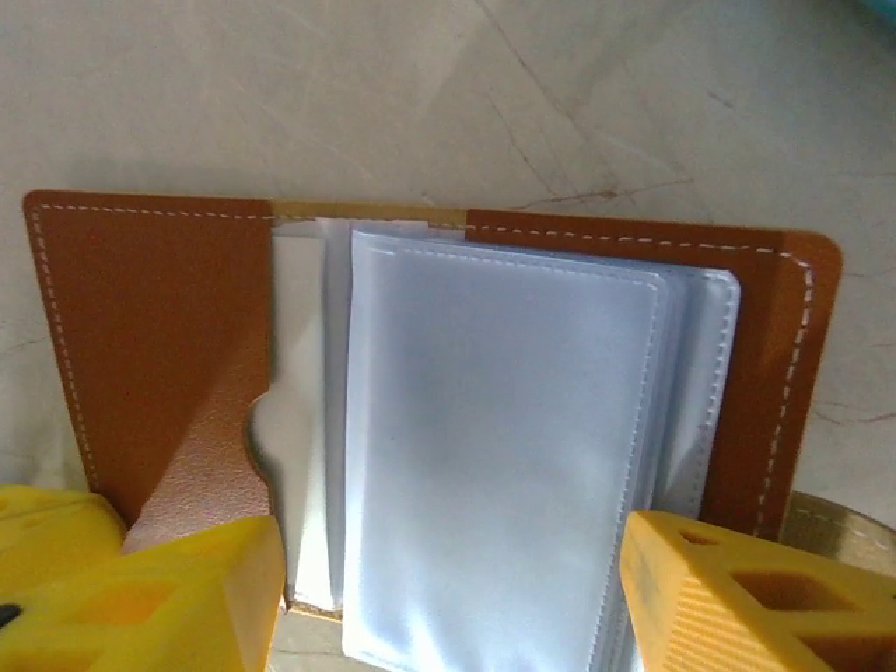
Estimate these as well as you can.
Q: aim check on the card holder seen at <154, 336>, tolerance 2 in
True or false?
A: false
Q: Compute the x-y correction (tool frame, no approach) needed to point the gripper at the pale sleeves seen at <504, 448>. I need it in inches.
A: right by 0.4 in; up by 0.5 in
Q: How much further along its pointing direction must the tool tip go to reach the level of the card holder seen at <154, 336>, in inches?
A: 1.7 in
Q: Report the distance the pale sleeves seen at <504, 448> lies ahead of the fingertips along the gripper's heading. I need it in inches.
A: 0.4 in
